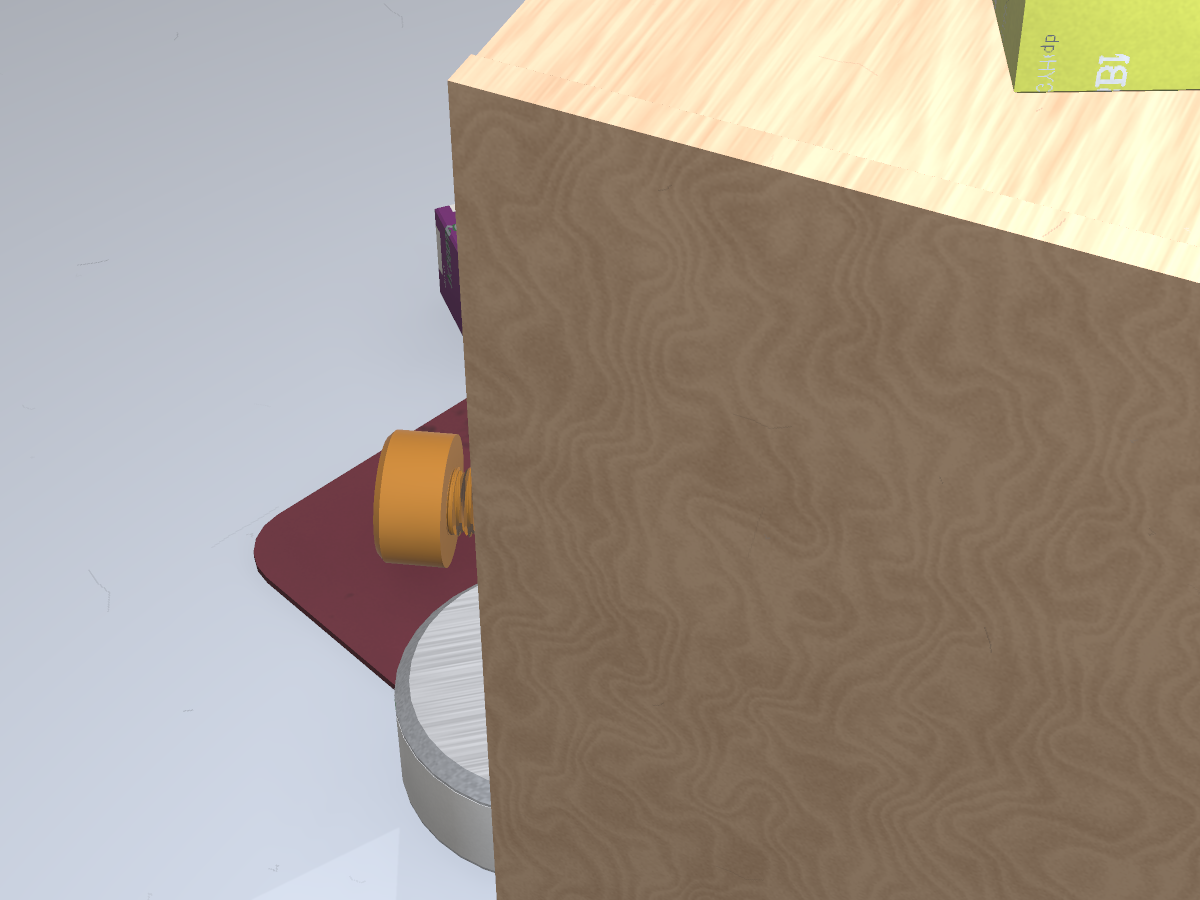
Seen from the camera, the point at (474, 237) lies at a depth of 37.4 cm.
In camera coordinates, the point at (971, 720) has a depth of 39.5 cm.
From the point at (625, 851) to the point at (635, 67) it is 16.5 cm.
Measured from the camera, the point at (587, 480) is 39.8 cm away.
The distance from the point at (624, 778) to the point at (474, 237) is 11.8 cm.
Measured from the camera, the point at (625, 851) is 46.0 cm away.
